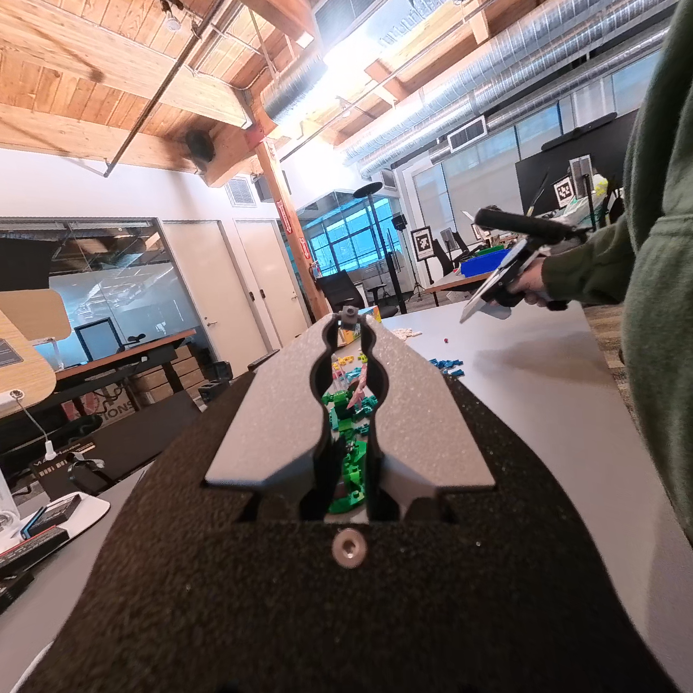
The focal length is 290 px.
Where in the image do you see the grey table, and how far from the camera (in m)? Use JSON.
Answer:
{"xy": [506, 375], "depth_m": 0.365}

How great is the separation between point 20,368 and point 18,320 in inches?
48.55

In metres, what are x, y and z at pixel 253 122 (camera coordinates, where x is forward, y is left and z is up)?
(3.709, 1.190, 2.857)

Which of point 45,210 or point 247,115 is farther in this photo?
point 247,115

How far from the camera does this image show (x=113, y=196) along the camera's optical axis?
137.11 inches

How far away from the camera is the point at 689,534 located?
14.0 centimetres

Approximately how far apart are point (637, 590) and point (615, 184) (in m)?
5.309

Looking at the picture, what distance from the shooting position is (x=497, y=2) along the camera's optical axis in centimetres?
357.5

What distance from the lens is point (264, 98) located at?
2853mm

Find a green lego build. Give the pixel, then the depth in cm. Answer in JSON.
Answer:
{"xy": [347, 469], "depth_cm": 25.3}

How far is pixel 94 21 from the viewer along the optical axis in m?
2.351

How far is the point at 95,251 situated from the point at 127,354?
280.0 cm

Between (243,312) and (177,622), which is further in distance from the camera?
(243,312)

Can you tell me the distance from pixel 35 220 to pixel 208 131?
244.0cm

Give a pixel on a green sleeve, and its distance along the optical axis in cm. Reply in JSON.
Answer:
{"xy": [660, 262], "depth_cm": 14.2}

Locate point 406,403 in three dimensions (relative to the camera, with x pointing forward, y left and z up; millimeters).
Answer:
(84, -17, -16)

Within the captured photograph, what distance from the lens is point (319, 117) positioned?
15.170 ft

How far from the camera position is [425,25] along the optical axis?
354.6 centimetres

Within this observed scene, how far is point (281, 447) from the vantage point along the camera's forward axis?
0.071 metres
